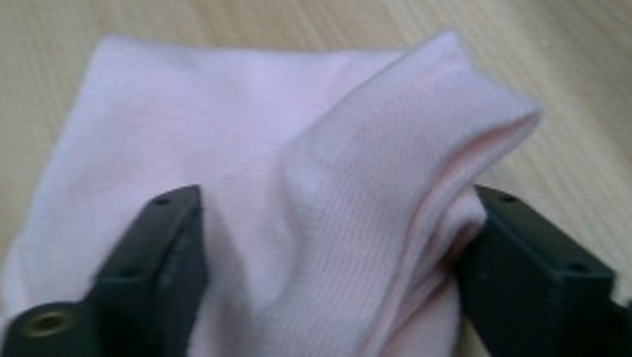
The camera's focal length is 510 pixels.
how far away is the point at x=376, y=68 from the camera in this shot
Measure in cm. Estimated at 12.2cm.
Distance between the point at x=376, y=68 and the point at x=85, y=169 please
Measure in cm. Straight line: 6.9cm.
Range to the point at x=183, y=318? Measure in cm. It's 7.3cm away.
